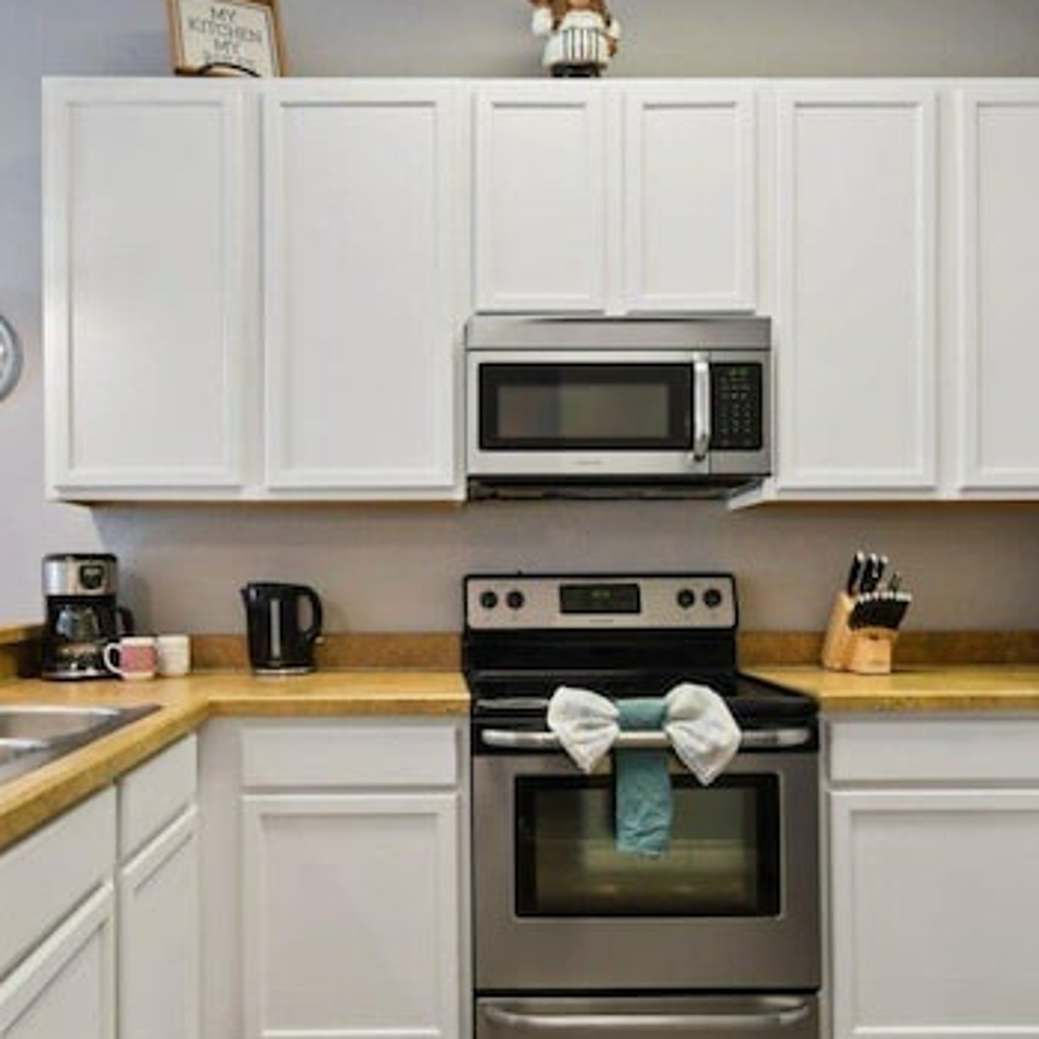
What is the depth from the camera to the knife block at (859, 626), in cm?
262.2
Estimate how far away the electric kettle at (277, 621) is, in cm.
268.2
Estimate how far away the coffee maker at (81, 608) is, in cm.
261.1
